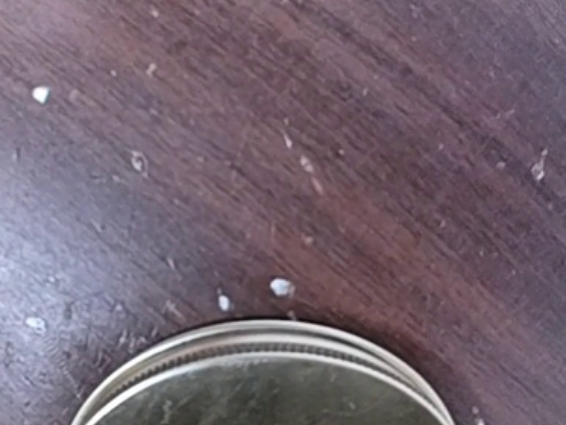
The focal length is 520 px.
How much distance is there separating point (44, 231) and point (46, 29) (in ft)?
0.120

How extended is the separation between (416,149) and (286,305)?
3.6 cm

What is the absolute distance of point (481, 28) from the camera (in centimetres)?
8.9

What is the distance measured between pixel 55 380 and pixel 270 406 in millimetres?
42

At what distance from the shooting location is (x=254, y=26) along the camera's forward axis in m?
0.085

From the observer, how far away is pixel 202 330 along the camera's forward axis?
87mm

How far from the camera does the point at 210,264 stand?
0.087 meters

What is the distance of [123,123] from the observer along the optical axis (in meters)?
0.085

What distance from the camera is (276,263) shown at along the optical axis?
8.8cm

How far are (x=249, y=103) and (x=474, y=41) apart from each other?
0.044 meters

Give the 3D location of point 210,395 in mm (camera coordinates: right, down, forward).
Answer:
(-11, 28, 76)

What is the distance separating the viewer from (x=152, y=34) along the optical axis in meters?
0.084

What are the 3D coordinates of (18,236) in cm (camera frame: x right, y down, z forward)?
(-4.7, 0.4, 8.4)

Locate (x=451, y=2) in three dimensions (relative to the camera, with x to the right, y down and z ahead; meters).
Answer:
(0.032, -0.040, 0.088)

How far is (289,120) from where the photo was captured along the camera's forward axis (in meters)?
0.087

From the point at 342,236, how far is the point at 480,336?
0.112 feet

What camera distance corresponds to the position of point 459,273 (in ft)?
0.299

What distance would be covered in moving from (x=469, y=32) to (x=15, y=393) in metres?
0.110
